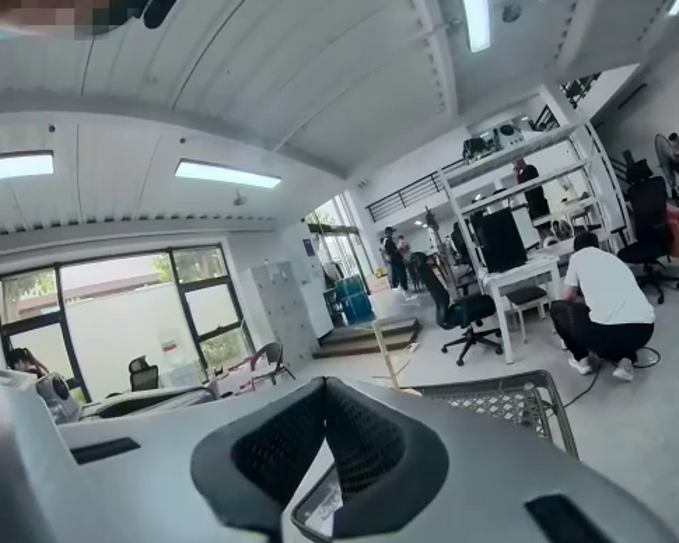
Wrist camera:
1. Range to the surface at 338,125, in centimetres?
roughly 213.0 centimetres
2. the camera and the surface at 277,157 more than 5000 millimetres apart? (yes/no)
no
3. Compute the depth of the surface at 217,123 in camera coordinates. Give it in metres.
roughly 1.460 metres
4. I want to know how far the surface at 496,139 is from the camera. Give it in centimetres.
roughly 195.5 centimetres
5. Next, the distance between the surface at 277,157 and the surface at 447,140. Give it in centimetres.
roughly 603.6 centimetres
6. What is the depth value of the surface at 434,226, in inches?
roughly 102.5 inches
